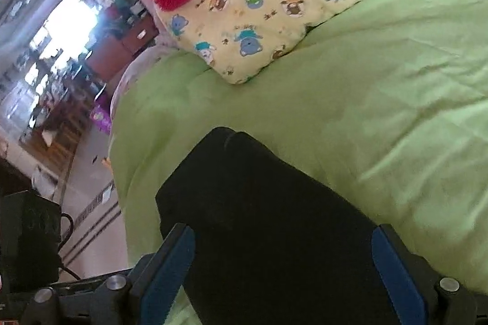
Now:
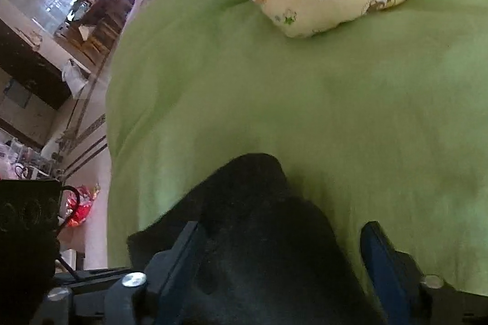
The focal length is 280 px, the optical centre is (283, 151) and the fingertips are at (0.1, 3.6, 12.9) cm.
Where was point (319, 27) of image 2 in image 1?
[248, 73]
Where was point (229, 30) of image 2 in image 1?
[194, 91]
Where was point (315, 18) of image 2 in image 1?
[244, 68]
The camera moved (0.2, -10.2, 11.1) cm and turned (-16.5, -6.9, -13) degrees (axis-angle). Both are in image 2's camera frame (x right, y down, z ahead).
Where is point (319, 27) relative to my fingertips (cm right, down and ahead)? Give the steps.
In image 1: (248, 73)
Lens distortion: noticeable, but triangulation still works here
With the camera's turn undone = (248, 73) rotated by (16.5, 6.9, 13) degrees = (310, -26)
Disparity in y = -26 - 27 = -53 px
Pixels from centre = -26 - 151 = -177 px
Depth = (focal length · move down - pixels from centre · move ahead) / disparity = (280 · (-10.2) - (-177) · 11.1) / (-53) = (-2856 - (-1964.7)) / (-53) = -891.3 / (-53) = 16.8 cm
Right of the camera ≈ 2.4 cm
Down from the camera ≈ -8.1 cm
From the fingertips = (right, down, depth) - fingertips = (2.4, -8.1, 16.8) - (0.1, 3.6, 12.9) = (2.3, -11.7, 3.9) cm
If I closed now, would that point be between the fingertips? no
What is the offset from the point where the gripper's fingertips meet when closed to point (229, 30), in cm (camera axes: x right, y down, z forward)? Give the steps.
In image 1: (194, 91)
Lens distortion: noticeable, but triangulation still works here
With the camera's turn undone = (194, 91) rotated by (16.5, 6.9, 13) degrees = (248, -15)
Disparity in y = -15 - 30 = -45 px
Pixels from centre = -15 - 151 = -166 px
Depth = (focal length · move down - pixels from centre · move ahead) / disparity = (280 · (-10.2) - (-166) · 11.1) / (-45) = (-2856 - (-1842.6)) / (-45) = -1013.4 / (-45) = 22.5 cm
Right of the camera ≈ -4.8 cm
Down from the camera ≈ -10.6 cm
From the fingertips = (right, down, depth) - fingertips = (-4.8, -10.6, 22.5) - (0.1, 3.6, 12.9) = (-4.9, -14.2, 9.6) cm
If I closed now, would that point be between the fingertips? no
